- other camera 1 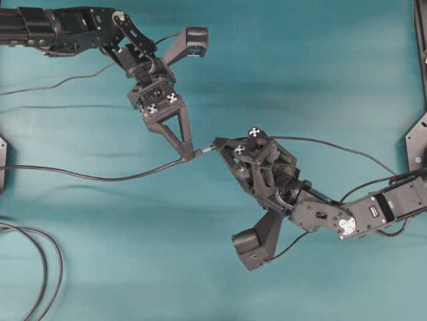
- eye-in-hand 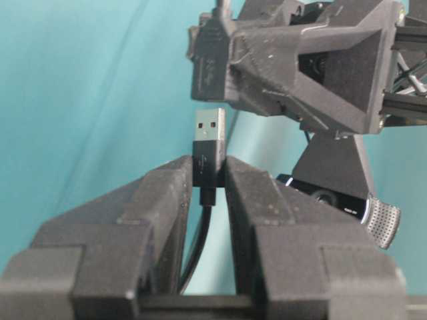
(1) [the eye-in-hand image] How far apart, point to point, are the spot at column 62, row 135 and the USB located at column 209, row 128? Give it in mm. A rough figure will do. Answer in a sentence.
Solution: I'd say 191 millimeters.
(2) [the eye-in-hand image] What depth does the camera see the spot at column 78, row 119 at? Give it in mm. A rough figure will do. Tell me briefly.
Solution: Depth: 327 millimeters.
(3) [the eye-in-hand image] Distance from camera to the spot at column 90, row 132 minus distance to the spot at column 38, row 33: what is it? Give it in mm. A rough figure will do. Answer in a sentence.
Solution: The spot at column 90, row 132 is 75 millimeters farther back.
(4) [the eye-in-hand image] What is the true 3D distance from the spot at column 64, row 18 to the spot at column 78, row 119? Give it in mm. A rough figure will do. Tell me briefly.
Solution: Close to 77 millimeters.
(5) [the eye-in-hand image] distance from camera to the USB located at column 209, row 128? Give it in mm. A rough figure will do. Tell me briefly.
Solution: 161 millimeters from the camera.
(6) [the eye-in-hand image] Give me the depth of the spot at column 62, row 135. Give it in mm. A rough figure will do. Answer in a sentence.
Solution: It's 318 millimeters away.
